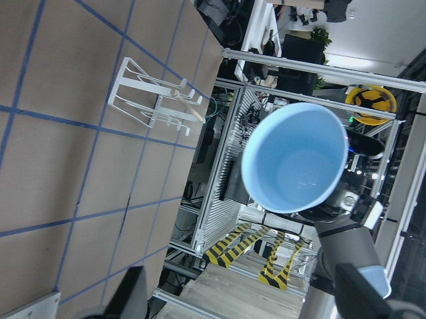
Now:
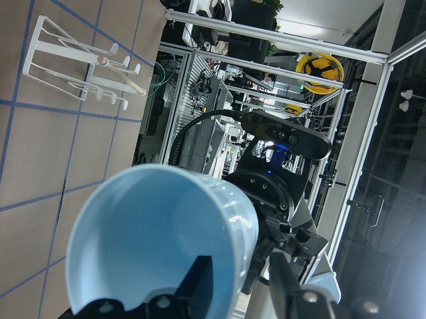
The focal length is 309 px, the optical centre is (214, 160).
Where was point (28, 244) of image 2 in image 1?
[96, 253]
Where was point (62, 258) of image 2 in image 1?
[121, 270]
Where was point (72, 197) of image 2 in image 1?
[134, 213]
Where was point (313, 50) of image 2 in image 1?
[363, 82]
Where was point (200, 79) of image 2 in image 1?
[250, 111]
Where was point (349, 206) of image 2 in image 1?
[402, 238]
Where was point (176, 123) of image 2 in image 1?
[225, 152]
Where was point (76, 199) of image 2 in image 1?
[137, 216]
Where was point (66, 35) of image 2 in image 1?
[143, 72]
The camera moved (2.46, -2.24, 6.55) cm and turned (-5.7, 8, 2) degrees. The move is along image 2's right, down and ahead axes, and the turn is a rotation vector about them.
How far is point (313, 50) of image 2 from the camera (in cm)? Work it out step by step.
Match in image 1: (363, 82)
Lens distortion: small
Corrected for the turn = (363, 82) rotated by (5.7, -8, -2) degrees = (313, 49)
Shift in y = 49 − 50 = -1 px, too small to triangulate
Estimated depth ≈ 125.5 cm
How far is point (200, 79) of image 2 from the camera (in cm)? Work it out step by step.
Match in image 1: (250, 111)
Lens distortion: small
Corrected for the turn = (250, 111) rotated by (5.7, -8, -2) degrees = (205, 79)
Shift in x = 205 − 200 = 5 px, too small to triangulate
Estimated depth ≈ 215.9 cm
